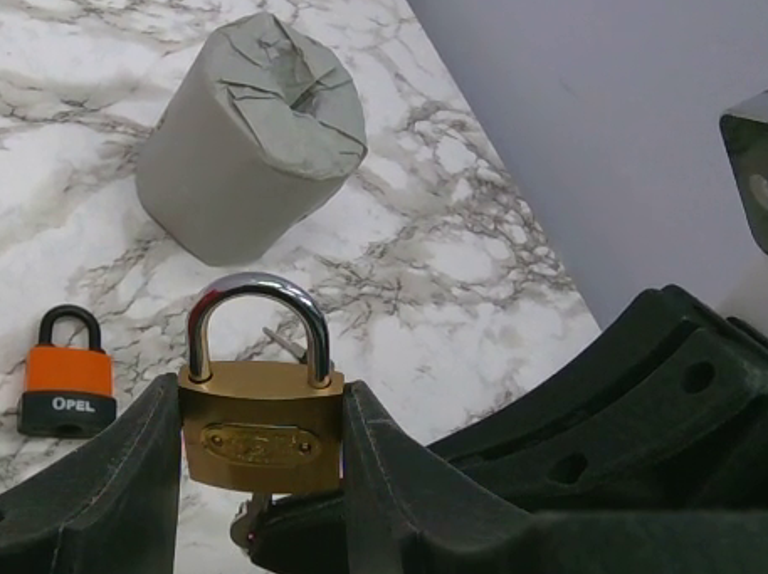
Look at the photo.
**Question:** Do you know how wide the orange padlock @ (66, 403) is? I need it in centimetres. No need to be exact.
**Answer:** Probably around 4 cm.

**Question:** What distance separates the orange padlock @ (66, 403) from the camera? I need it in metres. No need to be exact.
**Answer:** About 0.32 m.

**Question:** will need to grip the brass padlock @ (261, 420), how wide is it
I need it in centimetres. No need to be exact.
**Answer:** It's about 4 cm across.

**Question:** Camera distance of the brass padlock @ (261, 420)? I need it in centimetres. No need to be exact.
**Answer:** Close to 14 cm.

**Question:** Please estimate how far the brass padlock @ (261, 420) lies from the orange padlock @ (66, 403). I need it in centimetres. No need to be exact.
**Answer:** About 20 cm apart.

